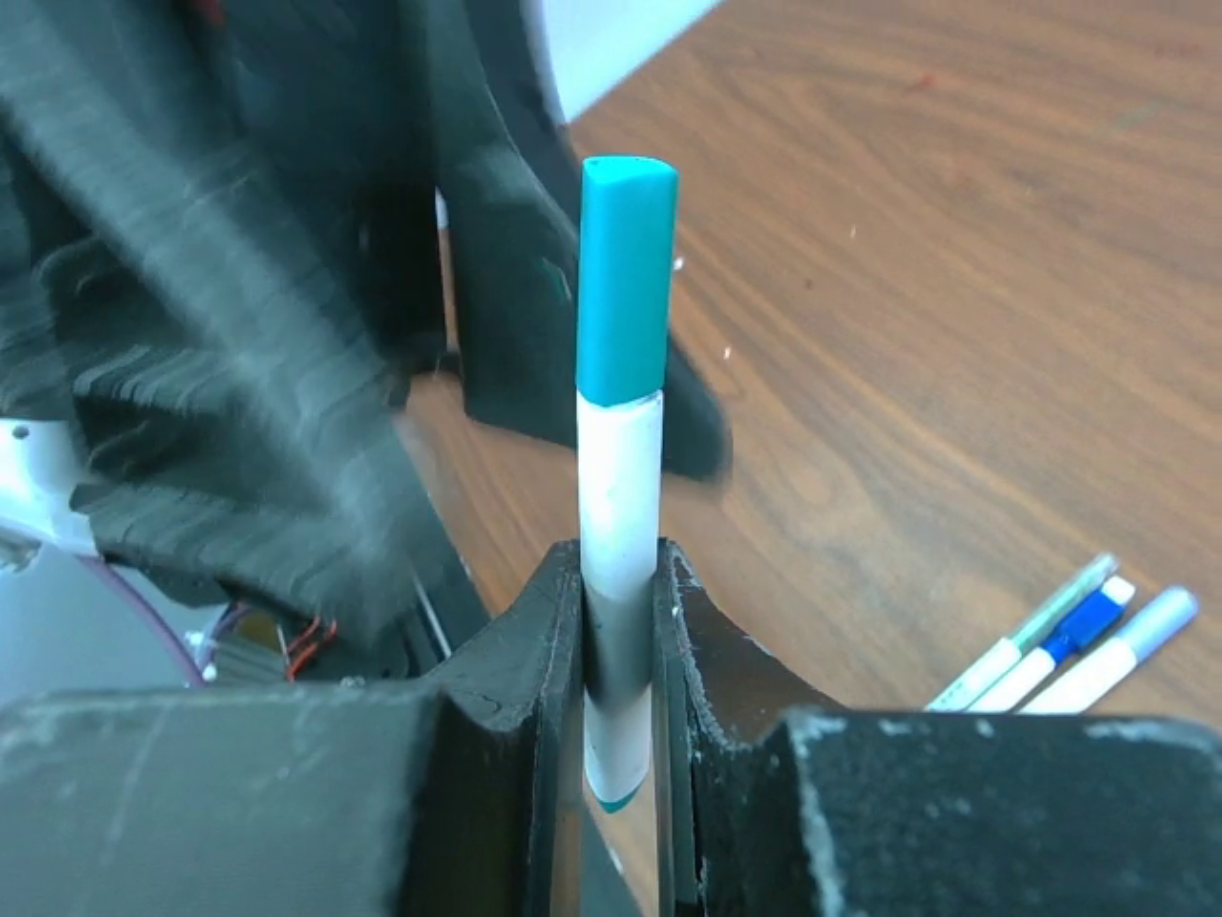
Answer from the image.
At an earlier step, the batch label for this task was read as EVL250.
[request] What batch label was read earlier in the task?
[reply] The batch label read earlier was EVL250.
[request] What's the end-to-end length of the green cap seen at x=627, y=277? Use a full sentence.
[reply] A ruler laid along the green cap seen at x=627, y=277 would read about 3.1 centimetres.
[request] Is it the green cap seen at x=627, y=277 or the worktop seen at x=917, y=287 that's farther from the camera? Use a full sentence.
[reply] Between the green cap seen at x=627, y=277 and the worktop seen at x=917, y=287, the one lying at greater depth is the worktop.
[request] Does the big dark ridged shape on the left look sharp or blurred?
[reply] Blurred
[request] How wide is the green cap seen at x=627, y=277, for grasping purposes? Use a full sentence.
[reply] The breadth of the green cap seen at x=627, y=277 is about 1.2 centimetres.
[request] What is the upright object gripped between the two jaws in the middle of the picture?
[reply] A capped marker pen
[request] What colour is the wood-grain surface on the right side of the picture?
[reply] Brown
